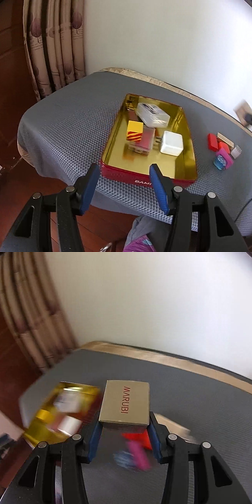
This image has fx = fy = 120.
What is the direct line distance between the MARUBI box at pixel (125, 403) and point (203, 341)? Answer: Approximately 0.426 m.
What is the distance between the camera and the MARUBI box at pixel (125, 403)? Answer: Approximately 0.105 m.
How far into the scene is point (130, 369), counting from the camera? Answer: Approximately 0.406 m.
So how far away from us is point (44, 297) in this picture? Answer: Approximately 0.540 m.
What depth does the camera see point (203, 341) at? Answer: Approximately 0.367 m.
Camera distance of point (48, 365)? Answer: Approximately 0.748 m.
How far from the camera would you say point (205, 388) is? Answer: Approximately 0.290 m.
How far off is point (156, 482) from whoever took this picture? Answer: Approximately 0.160 m.
